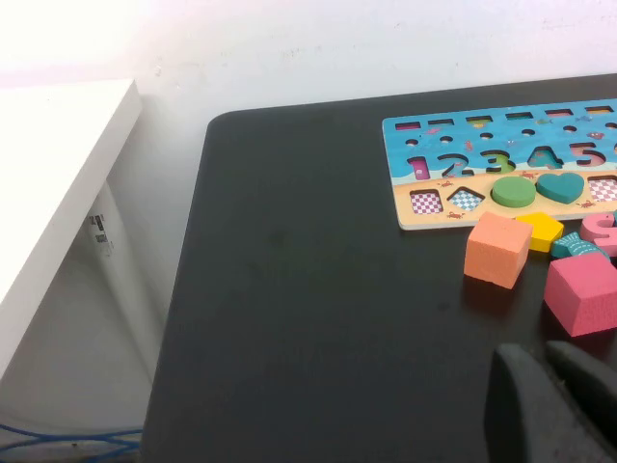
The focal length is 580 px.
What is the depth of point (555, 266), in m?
0.383
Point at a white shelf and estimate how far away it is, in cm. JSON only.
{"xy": [58, 184], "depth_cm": 49.7}
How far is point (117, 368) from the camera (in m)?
0.932
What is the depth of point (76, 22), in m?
0.621
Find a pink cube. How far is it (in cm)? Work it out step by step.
Position in the image: (582, 292)
Opposite edges: (580, 255), (580, 336)
Apparent span = 336 - 255 = 81 px
True span ~ 5.4 cm
Depth = focal length * true span / apparent span = 580 * 5.4 / 81 = 38.7 cm
